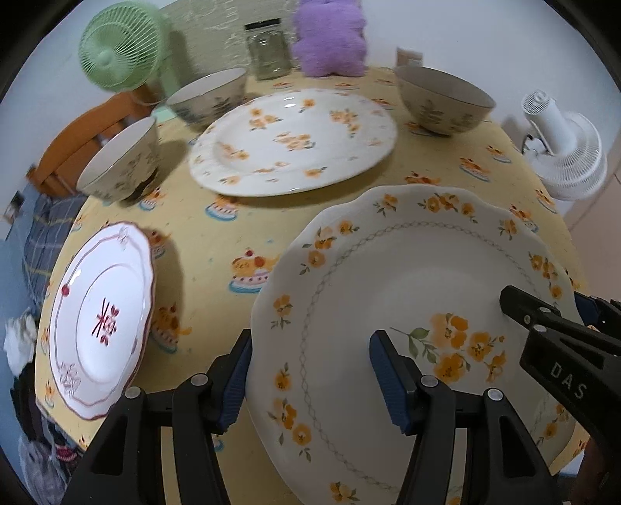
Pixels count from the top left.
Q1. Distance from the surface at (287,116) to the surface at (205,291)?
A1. Roughly 22.5 cm in a straight line.

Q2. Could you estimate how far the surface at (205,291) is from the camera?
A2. The depth is 16.3 cm.

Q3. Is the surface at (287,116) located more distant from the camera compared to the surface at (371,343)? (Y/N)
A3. Y

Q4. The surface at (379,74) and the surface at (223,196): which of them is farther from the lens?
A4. The more distant is the surface at (379,74).

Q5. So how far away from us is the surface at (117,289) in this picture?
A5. 16.4 cm from the camera.

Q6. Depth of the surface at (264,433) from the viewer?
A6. It's roughly 8.6 cm from the lens.

